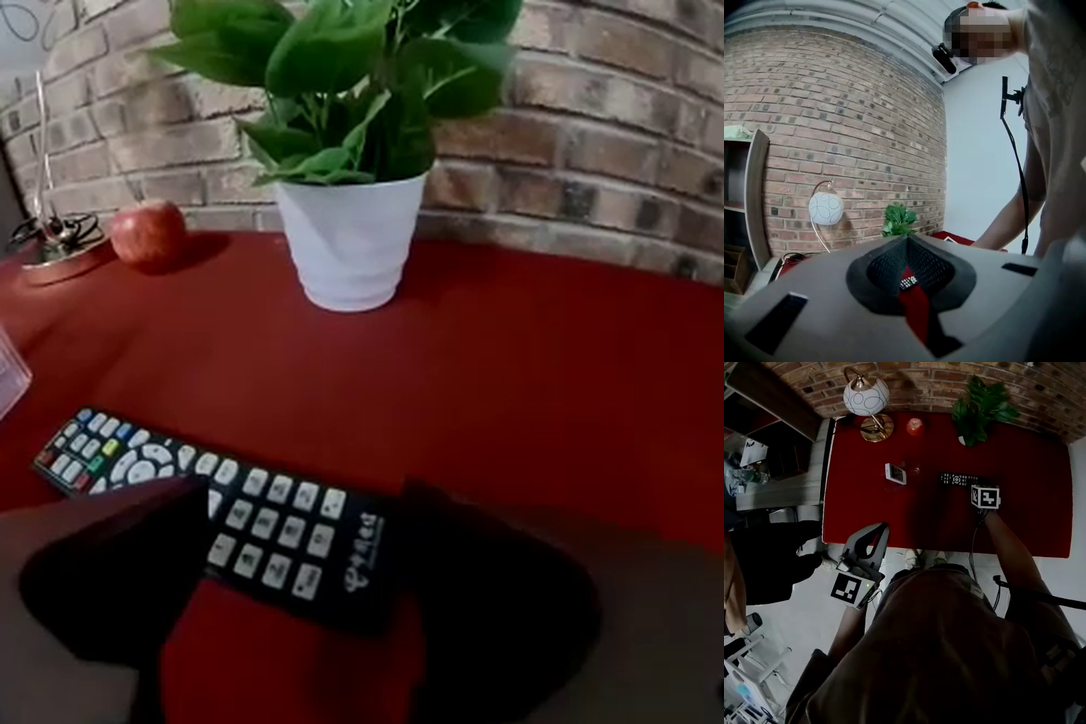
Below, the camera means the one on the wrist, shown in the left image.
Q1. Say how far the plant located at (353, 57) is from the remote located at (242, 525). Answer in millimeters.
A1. Approximately 218 mm.

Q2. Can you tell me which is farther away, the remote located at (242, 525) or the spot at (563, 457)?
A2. The spot at (563, 457) is the farther one.

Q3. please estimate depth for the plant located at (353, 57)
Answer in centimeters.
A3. 12.4 cm, roughly.

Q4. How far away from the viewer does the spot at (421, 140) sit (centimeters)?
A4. Its depth is about 16.6 cm.

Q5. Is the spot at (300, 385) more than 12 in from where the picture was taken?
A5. No.

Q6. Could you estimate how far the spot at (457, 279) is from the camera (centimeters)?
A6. Maybe 29.1 cm.

